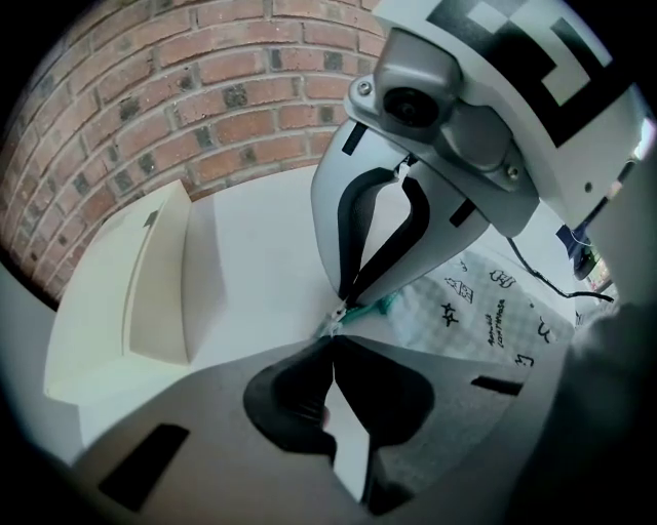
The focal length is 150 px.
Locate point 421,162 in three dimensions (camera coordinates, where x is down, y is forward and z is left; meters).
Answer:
(-0.057, 0.073, -0.053)

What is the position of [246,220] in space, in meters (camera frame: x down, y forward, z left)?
(-0.057, 0.204, 0.119)

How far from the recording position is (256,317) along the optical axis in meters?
0.120

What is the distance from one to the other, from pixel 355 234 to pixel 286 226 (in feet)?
0.370

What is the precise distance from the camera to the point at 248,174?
28.8 centimetres

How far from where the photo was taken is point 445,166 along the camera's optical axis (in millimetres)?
66

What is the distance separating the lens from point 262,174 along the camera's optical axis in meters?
0.301

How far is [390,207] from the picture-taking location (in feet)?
0.725

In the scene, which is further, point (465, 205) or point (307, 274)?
point (307, 274)

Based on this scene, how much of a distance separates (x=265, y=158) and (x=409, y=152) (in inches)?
12.46

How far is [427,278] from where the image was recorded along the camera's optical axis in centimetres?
12.2

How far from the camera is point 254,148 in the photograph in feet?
0.833

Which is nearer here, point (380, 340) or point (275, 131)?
point (380, 340)

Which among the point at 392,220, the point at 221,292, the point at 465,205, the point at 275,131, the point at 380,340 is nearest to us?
the point at 465,205

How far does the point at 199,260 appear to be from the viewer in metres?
0.158

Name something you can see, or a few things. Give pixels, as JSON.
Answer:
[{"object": "black cable", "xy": [567, 295]}, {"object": "white pouch", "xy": [481, 317]}]

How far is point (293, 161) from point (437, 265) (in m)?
0.355

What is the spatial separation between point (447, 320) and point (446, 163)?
0.347 ft
